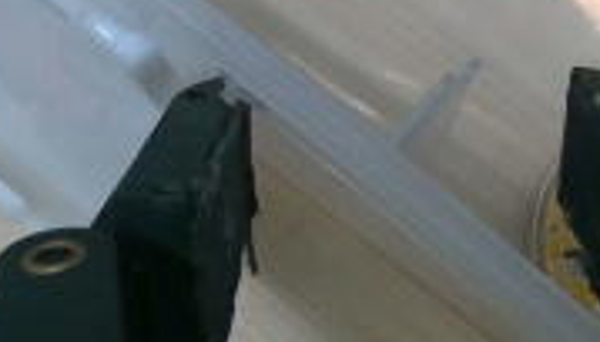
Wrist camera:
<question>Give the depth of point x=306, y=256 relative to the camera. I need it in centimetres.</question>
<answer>About 17.9 centimetres.</answer>
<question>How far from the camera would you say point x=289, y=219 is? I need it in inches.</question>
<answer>That's 7.1 inches.</answer>
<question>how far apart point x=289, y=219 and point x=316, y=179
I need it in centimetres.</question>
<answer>My estimate is 1.2 centimetres.</answer>
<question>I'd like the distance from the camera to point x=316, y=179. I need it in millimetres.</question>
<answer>Roughly 183 millimetres from the viewpoint.</answer>
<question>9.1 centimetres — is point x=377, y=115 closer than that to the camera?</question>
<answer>No.</answer>
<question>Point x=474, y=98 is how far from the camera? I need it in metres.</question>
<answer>Approximately 0.182 metres.</answer>
